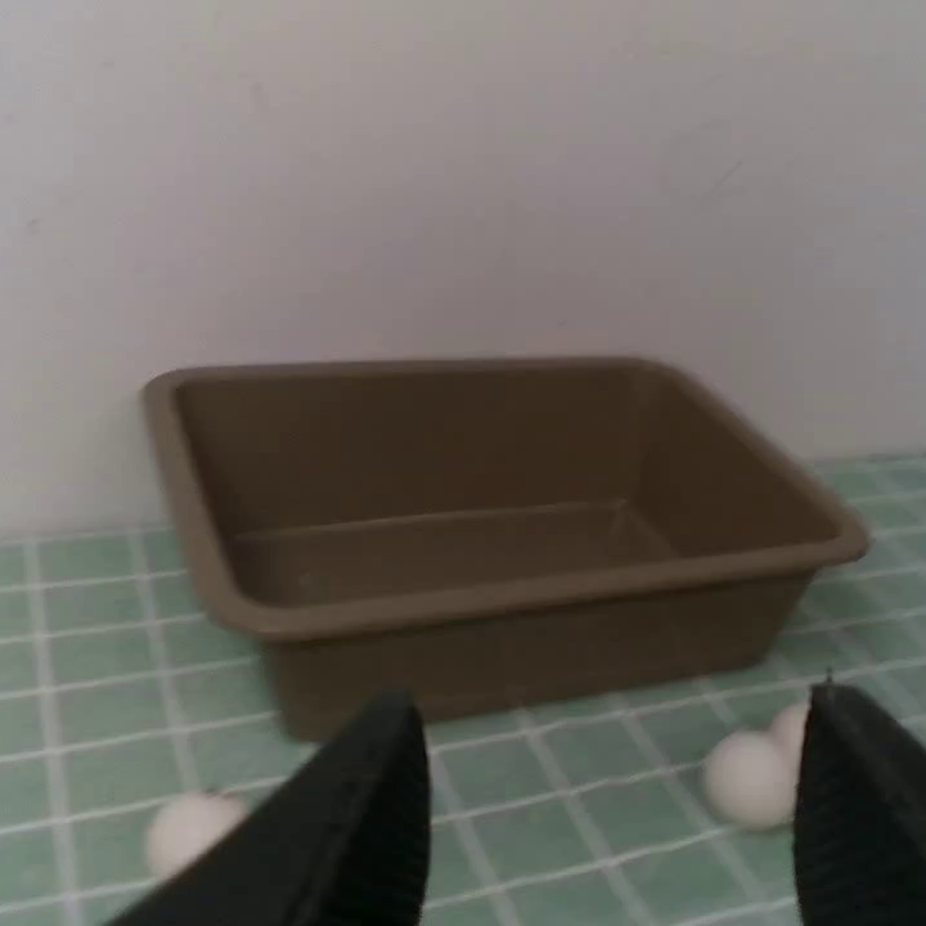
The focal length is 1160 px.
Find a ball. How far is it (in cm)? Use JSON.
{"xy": [750, 782], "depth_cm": 48.3}
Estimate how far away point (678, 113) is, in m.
0.628
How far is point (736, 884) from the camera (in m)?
0.479
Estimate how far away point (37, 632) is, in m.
0.533
